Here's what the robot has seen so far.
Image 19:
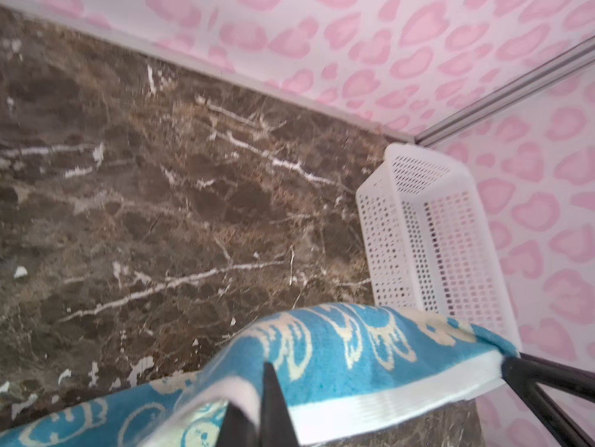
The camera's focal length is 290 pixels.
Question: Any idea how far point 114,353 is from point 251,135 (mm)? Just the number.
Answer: 332

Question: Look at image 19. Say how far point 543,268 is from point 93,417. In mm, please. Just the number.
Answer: 757

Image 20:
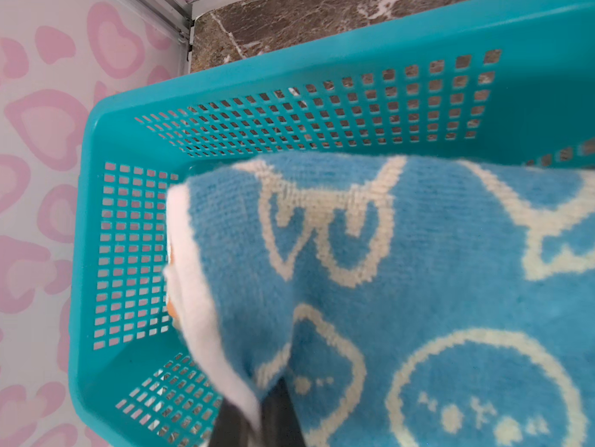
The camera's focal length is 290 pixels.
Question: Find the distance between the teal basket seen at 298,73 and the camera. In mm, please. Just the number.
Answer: 161

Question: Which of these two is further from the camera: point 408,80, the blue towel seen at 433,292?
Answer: point 408,80

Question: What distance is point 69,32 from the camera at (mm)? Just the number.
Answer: 253

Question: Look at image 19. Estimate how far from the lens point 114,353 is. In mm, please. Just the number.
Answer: 277

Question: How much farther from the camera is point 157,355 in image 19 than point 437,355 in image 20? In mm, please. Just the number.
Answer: 206

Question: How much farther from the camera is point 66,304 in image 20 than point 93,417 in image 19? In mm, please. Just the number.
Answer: 42

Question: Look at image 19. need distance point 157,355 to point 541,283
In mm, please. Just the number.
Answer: 695

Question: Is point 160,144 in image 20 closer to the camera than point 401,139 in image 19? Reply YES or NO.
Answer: YES

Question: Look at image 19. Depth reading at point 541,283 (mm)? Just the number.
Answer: 633

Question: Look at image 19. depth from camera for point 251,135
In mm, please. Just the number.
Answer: 454

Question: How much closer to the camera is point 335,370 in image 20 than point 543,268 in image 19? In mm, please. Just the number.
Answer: 536

